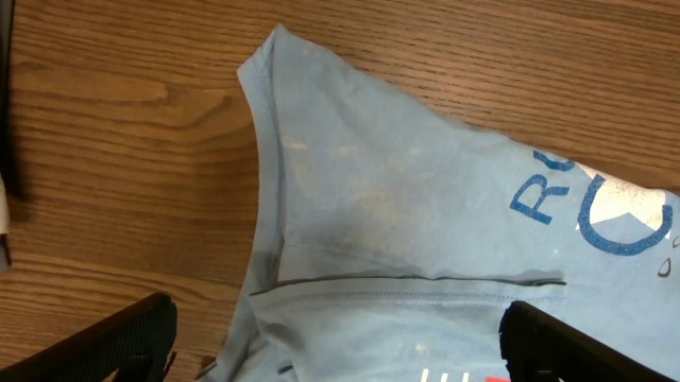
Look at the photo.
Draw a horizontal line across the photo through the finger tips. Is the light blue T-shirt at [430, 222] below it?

No.

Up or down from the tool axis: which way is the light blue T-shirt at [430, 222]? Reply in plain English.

You'd move down.

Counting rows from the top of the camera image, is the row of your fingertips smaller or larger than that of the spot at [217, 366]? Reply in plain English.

The row number is smaller for the fingertips.

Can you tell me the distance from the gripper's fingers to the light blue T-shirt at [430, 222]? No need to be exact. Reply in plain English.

It's 0.13m.

